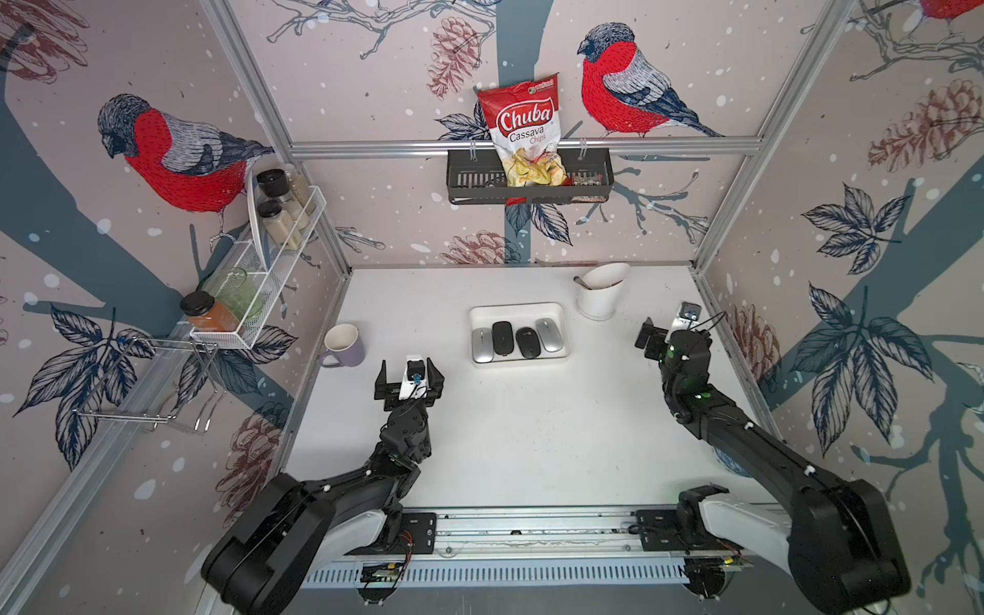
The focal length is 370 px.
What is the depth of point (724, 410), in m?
0.595
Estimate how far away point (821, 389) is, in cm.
80.7
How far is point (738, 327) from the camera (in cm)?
108.6
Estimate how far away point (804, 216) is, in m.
0.835
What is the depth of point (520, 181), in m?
0.876
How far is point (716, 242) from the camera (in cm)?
117.8
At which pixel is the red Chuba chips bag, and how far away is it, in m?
(531, 156), 0.867 m
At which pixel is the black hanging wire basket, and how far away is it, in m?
(475, 177), 0.950 m
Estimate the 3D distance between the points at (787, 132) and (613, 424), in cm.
81.8
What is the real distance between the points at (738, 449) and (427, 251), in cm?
98.6
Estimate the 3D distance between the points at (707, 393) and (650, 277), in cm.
62.2
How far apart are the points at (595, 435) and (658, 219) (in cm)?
69.8
